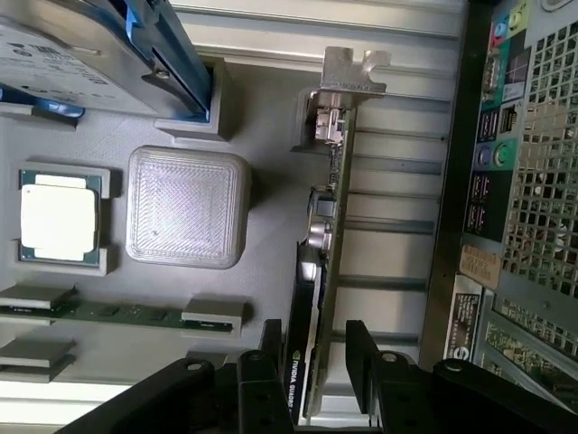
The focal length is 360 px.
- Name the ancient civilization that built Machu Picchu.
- The Inca civilization built Machu Picchu.
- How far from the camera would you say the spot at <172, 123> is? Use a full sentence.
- The distance from the camera to the spot at <172, 123> comes out to 18.7cm.
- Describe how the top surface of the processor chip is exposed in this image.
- Overexposed, nearly pure white
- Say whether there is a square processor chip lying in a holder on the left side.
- Yes
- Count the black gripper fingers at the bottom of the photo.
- Two
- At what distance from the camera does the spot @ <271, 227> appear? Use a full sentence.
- The spot @ <271, 227> appears at a camera distance of 22.6cm.
